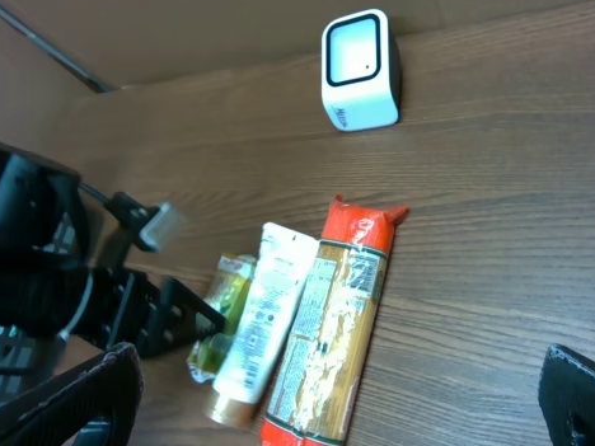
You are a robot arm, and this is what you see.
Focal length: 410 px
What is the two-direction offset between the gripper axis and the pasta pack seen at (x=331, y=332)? You'd move 0.009 m left and 0.198 m down.
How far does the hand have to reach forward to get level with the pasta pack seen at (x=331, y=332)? Around 0.244 m to go.
